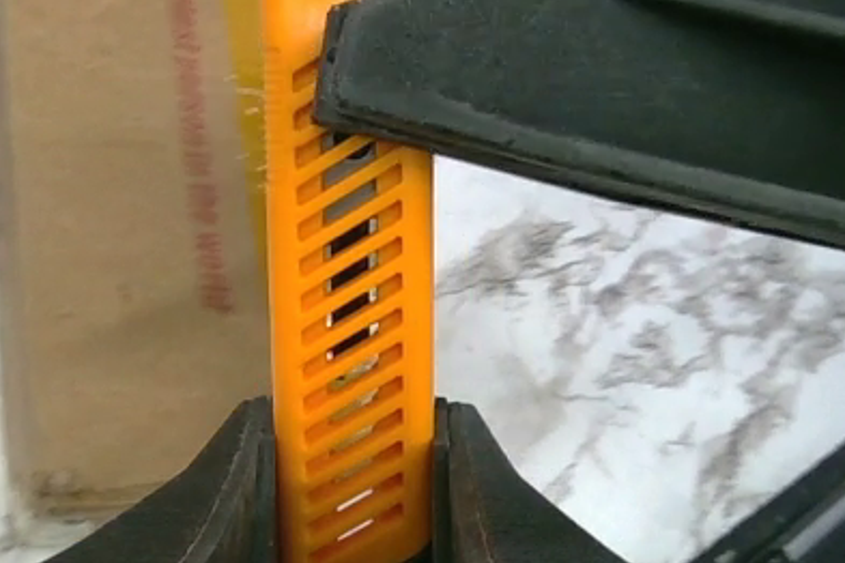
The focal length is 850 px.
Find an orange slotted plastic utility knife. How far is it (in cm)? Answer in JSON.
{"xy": [349, 198], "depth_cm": 11.5}
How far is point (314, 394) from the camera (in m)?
0.119
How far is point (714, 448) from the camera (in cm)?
51.9
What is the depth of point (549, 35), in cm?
10.7
